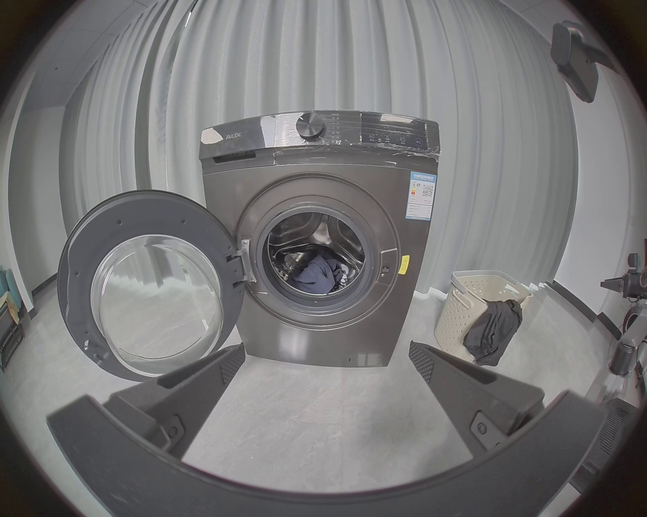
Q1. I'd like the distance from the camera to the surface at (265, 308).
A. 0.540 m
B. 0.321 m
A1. A. 0.540 m

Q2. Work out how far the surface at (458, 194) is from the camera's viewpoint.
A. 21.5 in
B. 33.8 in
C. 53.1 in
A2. B. 33.8 in

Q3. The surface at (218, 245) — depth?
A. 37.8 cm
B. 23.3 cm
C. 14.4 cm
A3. A. 37.8 cm

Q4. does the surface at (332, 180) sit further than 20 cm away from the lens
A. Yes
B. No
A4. A. Yes

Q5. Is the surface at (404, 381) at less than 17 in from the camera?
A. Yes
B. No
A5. B. No

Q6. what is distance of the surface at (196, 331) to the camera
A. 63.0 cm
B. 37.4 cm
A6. B. 37.4 cm

